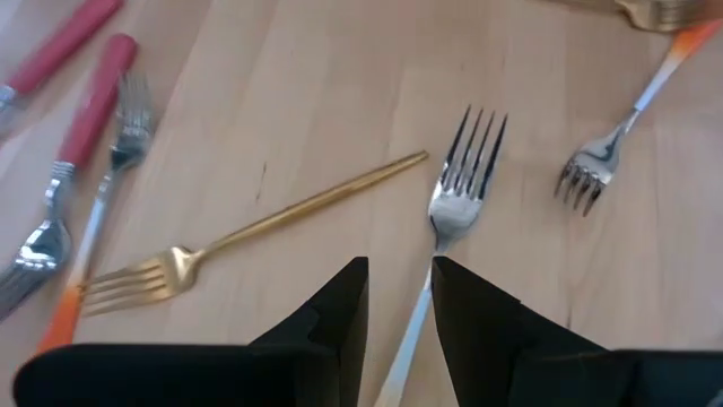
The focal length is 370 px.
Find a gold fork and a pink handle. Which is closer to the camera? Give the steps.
Gold fork: at (156, 278), depth: about 18.9 cm
Pink handle: at (119, 52), depth: about 23.4 cm
Comparison: 18.9 < 23.4
Answer: gold fork
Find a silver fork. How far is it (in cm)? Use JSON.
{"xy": [463, 182], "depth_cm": 19.5}
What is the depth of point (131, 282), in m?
0.190
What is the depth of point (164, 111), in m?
0.224
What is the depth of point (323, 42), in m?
0.233
